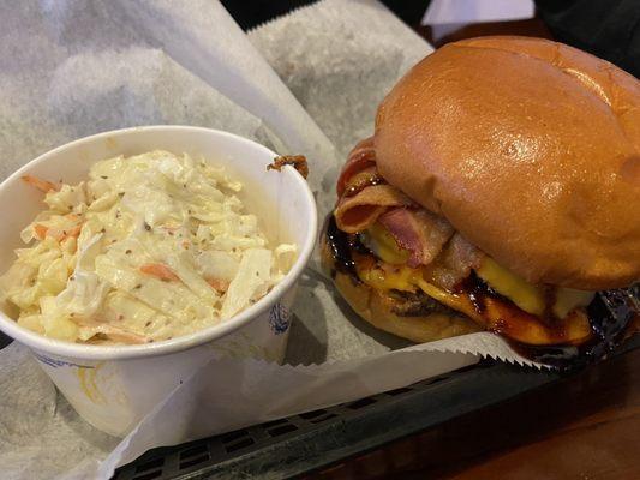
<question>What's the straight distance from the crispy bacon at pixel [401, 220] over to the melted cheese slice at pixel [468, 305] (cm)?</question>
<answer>4 centimeters</answer>
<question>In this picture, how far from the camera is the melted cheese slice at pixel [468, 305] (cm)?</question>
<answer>33 centimeters</answer>
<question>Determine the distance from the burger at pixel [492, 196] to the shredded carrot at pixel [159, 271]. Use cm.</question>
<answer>11 centimeters</answer>
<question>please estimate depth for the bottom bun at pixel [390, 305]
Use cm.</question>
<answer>34 centimeters</answer>
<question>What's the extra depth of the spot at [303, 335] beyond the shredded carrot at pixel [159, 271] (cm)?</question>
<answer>6 centimeters</answer>
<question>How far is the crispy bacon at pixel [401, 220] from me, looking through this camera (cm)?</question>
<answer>34 centimeters</answer>
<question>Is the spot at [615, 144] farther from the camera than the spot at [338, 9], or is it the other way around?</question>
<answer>the spot at [338, 9]</answer>
